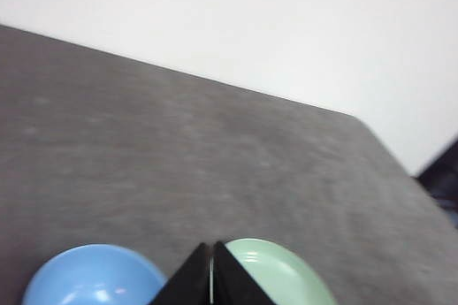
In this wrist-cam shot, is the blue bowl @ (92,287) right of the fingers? No
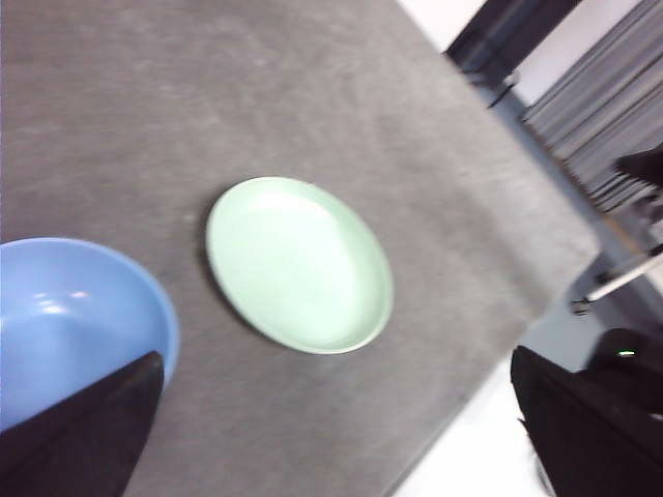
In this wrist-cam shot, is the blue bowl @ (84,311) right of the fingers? No
